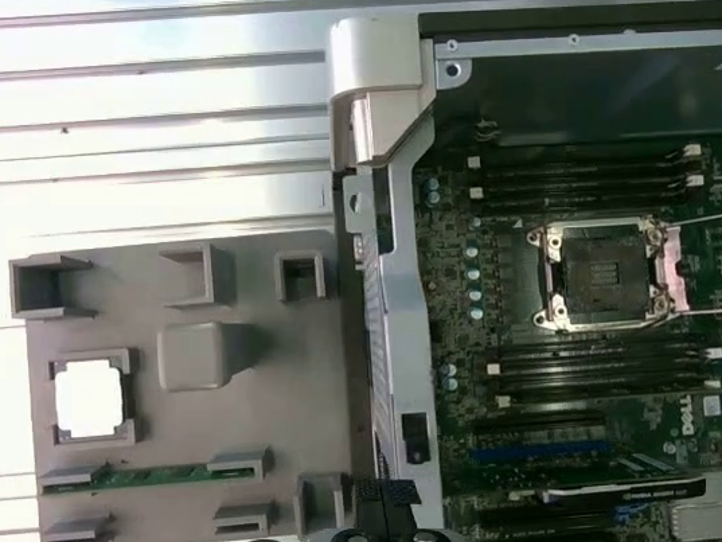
**Question:** So how far away from us is pixel (278,334) in this picture (cm)?
**Answer:** 36.4 cm

**Question:** So how far away from us is pixel (527,287) in this picture (cm)?
**Answer:** 36.5 cm

**Question:** So how far away from us is pixel (502,121) in this picture (cm)?
**Answer:** 32.9 cm

**Question:** So how far away from us is pixel (537,315) in this picture (cm)?
**Answer:** 36.2 cm

**Question:** So how far away from us is pixel (36,453) in this picture (cm)?
**Answer:** 34.7 cm

**Question:** So how far away from us is pixel (522,377) in this picture (cm)?
**Answer:** 35.7 cm

